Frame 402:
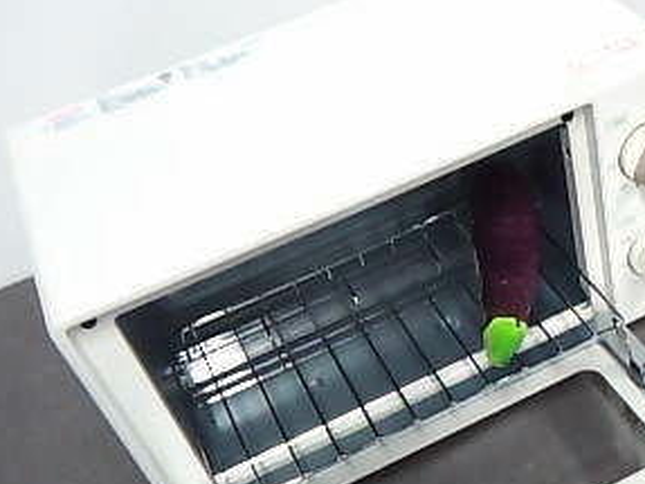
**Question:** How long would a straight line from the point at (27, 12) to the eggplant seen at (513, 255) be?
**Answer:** around 42.7 centimeters

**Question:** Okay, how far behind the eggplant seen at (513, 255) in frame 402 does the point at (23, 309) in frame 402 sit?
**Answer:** around 29.6 centimeters

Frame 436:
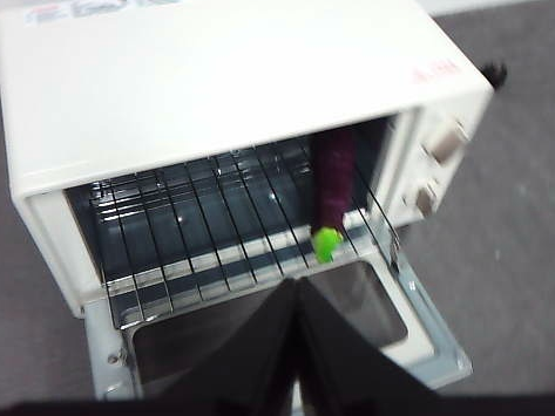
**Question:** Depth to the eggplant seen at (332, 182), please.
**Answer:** around 46.6 centimeters

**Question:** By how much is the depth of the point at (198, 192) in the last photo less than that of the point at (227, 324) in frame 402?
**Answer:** 16.9 centimeters

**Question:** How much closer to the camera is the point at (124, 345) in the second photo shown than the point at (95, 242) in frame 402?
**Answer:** 10.3 centimeters

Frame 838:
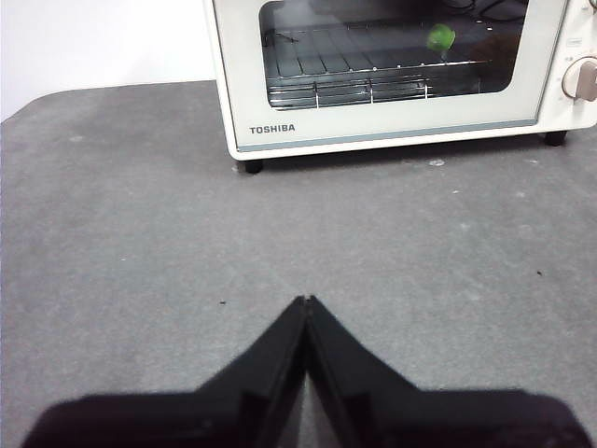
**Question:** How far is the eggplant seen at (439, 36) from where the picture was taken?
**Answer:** around 36.5 centimeters

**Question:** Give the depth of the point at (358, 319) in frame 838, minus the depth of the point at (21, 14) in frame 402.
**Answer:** -54.5 centimeters

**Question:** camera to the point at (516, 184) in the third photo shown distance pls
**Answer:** around 39.0 centimeters

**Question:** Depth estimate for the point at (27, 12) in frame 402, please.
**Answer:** around 81.3 centimeters

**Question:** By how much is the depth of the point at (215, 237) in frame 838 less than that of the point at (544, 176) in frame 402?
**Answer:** 27.1 centimeters

